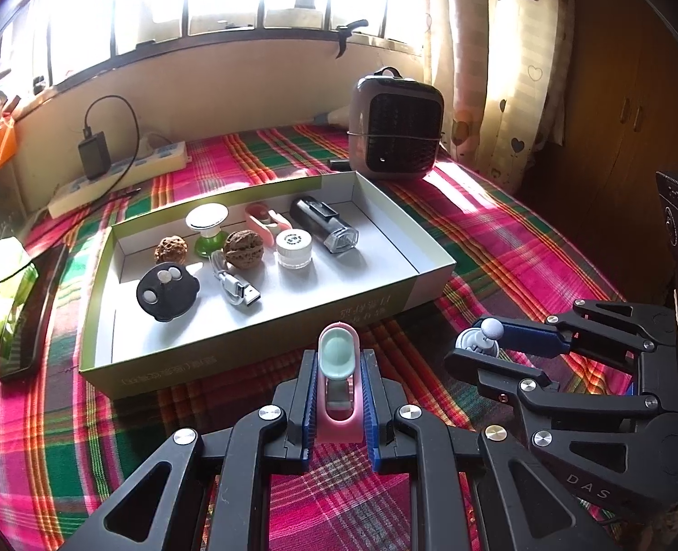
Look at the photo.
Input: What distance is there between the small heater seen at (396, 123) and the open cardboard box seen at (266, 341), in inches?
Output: 10.6 in
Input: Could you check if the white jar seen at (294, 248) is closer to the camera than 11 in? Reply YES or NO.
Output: YES
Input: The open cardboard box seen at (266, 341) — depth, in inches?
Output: 5.6 in
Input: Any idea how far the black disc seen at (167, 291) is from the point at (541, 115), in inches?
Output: 39.5 in
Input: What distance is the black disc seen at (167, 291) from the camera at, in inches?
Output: 6.4 in
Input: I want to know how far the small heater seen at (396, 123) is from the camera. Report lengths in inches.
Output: 11.1 in
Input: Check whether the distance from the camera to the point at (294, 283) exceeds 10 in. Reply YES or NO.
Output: NO
